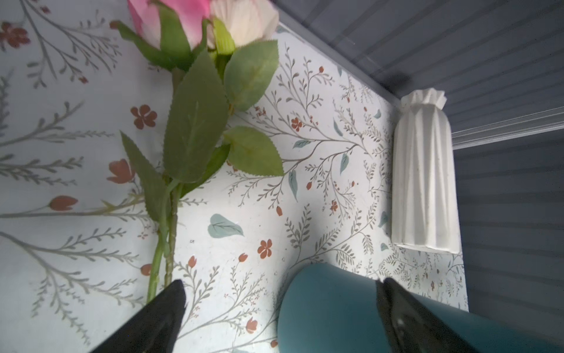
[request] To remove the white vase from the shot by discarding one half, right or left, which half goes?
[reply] Right.
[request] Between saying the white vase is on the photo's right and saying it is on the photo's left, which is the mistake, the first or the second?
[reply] The second.
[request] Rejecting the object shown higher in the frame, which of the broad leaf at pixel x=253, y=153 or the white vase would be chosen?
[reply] The white vase.
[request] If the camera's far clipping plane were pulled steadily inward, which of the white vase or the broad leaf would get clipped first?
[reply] The white vase.
